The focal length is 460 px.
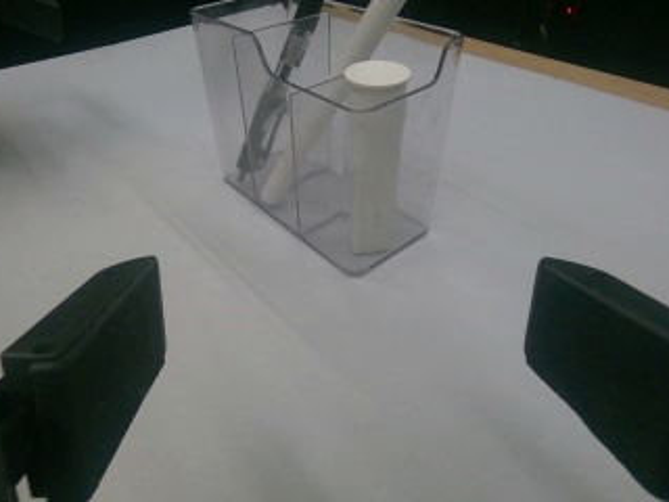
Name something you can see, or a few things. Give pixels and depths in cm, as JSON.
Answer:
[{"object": "short white cylinder", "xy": [375, 157], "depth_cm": 18.5}, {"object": "black pen", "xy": [277, 99], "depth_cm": 19.9}, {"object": "long white pen", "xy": [304, 137], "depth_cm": 19.8}]

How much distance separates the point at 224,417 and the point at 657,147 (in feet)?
1.072

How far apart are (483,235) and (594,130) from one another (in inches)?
6.22

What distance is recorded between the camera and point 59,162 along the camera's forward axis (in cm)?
30.8

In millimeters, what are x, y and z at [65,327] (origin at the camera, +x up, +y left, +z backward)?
(-12, 41, -65)

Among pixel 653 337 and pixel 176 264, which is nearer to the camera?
pixel 653 337

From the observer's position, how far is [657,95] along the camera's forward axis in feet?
1.417

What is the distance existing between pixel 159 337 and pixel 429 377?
12.1 cm

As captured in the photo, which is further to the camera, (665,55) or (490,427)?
(665,55)

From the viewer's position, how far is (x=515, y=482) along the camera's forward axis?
153mm

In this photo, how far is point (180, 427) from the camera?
0.164 meters

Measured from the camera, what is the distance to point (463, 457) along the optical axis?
159mm

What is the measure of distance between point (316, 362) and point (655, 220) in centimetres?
20.5

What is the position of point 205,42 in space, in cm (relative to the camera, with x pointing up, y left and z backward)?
(10.5, 6.5, -22.5)

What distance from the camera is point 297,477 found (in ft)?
0.496

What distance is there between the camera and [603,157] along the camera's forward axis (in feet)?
1.020

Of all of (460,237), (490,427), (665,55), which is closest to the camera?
(490,427)

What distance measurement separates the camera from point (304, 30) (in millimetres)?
228
